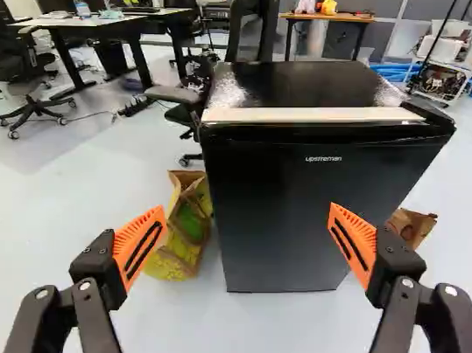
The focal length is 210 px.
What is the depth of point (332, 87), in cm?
50.1
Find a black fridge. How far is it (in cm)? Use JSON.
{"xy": [299, 137], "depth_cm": 37.6}
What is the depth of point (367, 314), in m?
0.826
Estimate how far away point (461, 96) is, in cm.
244.6
